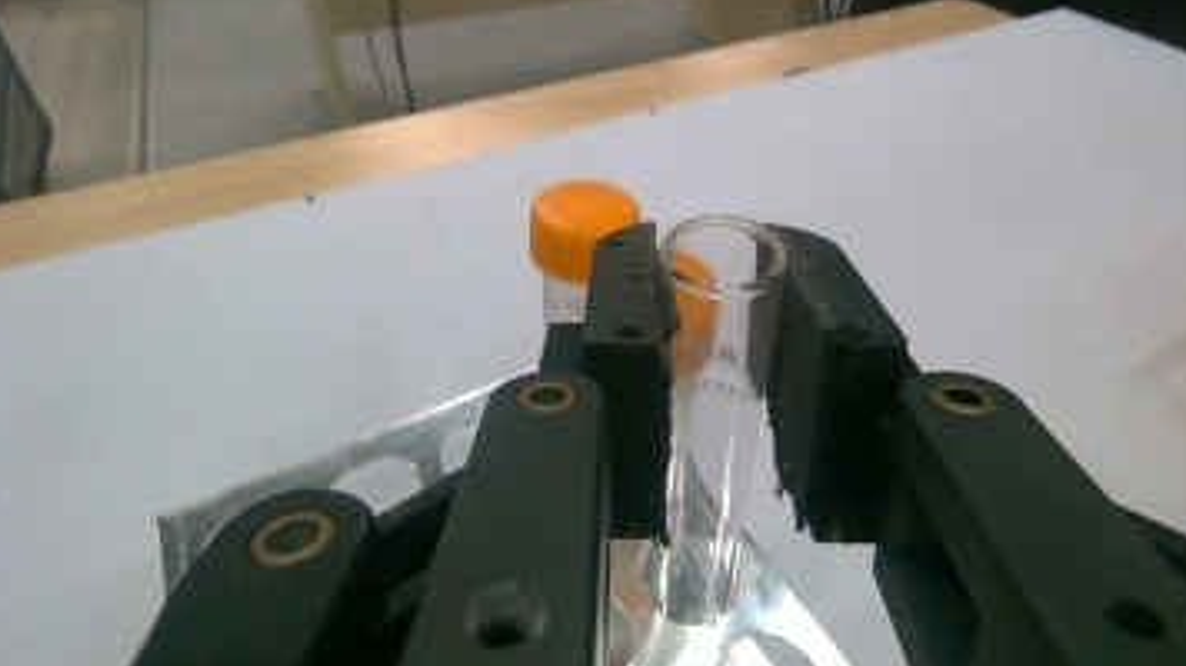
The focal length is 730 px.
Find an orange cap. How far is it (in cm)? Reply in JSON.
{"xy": [581, 211], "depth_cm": 13.4}
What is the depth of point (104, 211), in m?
0.386
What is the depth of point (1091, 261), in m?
0.335
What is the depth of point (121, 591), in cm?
20.4
